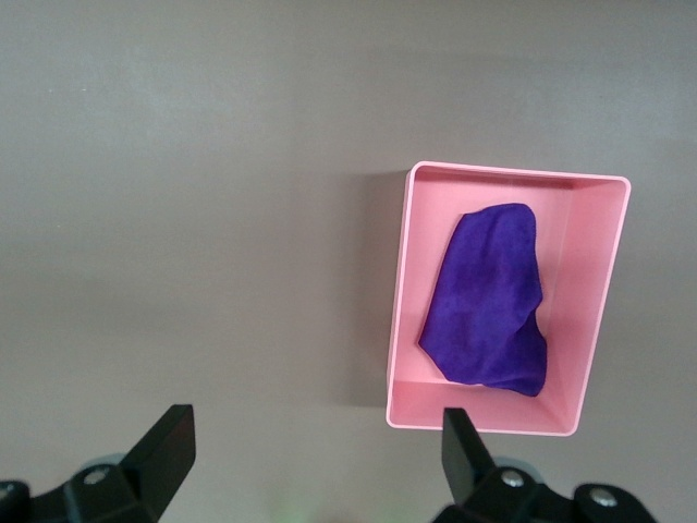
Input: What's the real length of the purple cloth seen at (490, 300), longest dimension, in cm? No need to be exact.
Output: Roughly 24 cm at its longest.
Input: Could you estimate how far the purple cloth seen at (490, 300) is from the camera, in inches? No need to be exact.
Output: The depth is 22 in.
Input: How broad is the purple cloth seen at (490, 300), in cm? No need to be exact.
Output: I'd estimate 15 cm.
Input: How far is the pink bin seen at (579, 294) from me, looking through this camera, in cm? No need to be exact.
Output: About 52 cm from the camera.
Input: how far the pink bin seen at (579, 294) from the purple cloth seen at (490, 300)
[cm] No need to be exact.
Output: ~11 cm
